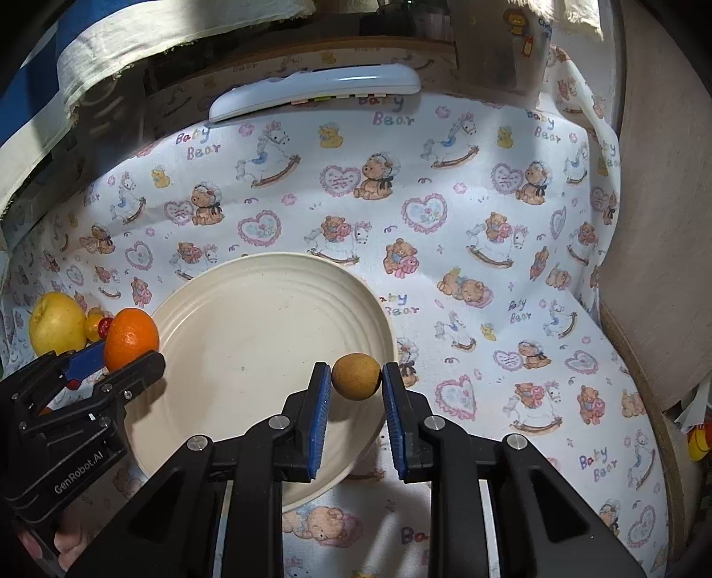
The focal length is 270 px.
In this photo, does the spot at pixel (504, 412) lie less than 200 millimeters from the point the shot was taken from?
Yes
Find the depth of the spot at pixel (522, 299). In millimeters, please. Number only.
218
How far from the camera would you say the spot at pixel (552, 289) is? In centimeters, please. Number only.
23.3
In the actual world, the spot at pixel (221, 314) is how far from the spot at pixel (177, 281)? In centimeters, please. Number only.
7.1
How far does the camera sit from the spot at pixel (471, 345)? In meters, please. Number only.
0.199
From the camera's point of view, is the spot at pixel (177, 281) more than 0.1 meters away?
Yes
